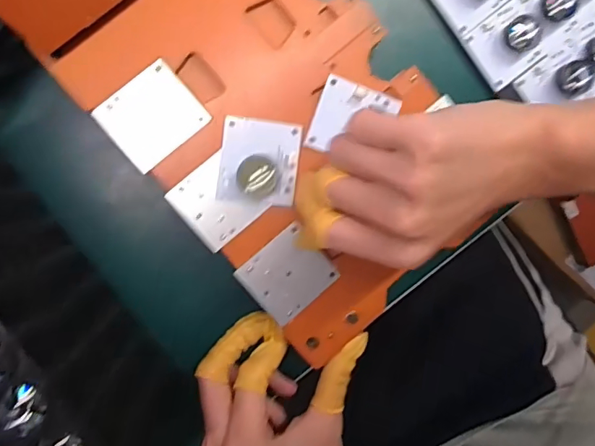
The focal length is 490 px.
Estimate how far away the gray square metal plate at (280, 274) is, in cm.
29.2
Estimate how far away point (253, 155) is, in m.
0.273
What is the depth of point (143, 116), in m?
0.274
